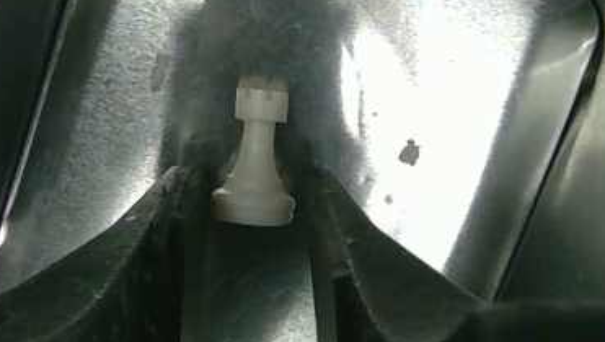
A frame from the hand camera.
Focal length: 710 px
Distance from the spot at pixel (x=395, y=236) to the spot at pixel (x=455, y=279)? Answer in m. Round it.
0.02 metres.
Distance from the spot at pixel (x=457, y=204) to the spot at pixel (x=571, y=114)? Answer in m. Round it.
0.03 metres.
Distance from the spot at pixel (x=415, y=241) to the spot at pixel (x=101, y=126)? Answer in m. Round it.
0.08 metres.
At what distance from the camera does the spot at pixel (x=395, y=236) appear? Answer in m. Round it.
0.17 metres.
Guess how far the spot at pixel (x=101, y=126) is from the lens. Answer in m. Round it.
0.16 metres.
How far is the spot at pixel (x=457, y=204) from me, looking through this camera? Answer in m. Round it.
0.16 metres.
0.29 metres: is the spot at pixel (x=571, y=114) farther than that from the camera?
No.
